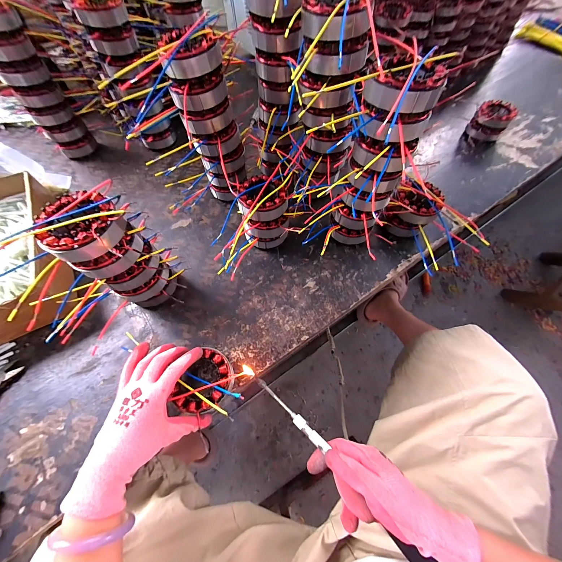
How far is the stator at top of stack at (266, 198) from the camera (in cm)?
41.8
